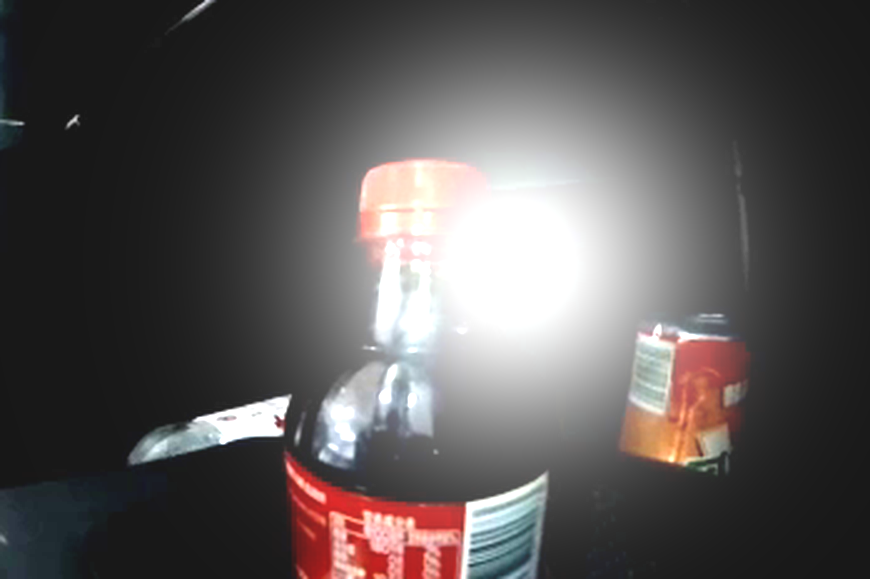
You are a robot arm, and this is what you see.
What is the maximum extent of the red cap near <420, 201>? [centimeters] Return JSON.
{"result_cm": 2.6}
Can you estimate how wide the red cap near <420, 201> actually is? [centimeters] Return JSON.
{"result_cm": 1.5}
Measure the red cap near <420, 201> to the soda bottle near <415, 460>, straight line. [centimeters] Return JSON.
{"result_cm": 4.8}
